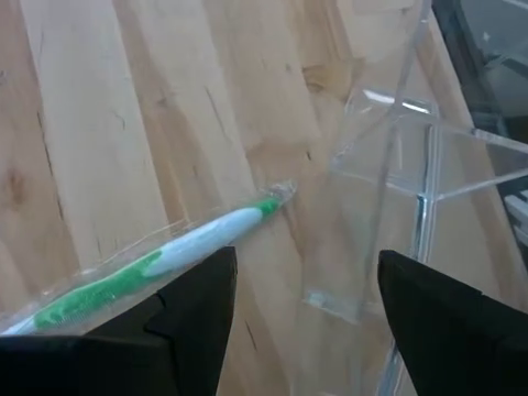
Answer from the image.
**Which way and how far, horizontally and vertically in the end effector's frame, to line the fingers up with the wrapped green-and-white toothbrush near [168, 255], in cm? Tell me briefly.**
The gripper should go 6.1cm to the left and 2.6cm down.

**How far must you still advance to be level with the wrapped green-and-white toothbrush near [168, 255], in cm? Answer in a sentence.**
The axial distance from the jaws to the wrapped green-and-white toothbrush near [168, 255] is 5.2cm.

